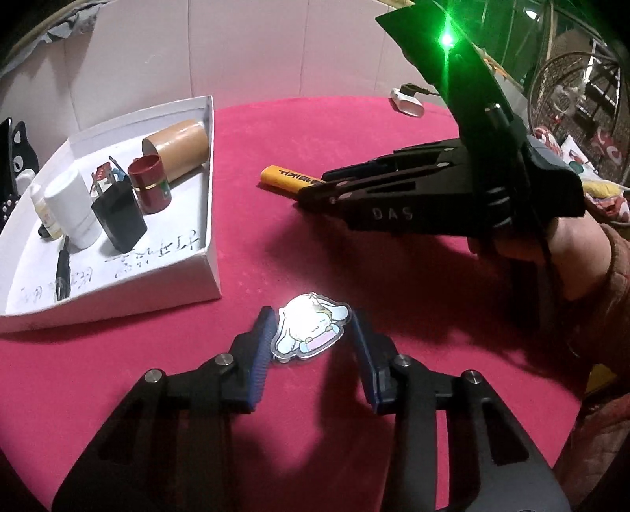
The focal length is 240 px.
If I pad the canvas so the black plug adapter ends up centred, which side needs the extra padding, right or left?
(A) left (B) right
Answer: (A)
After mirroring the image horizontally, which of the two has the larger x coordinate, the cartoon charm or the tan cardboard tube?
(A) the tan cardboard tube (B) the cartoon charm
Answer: (A)
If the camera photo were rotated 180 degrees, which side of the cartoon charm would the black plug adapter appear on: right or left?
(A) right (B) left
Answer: (A)
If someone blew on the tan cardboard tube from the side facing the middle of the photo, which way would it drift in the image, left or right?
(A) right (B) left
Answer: (B)
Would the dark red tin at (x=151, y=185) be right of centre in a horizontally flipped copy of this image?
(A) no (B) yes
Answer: (B)
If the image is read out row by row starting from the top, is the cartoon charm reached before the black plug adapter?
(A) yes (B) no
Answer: (B)
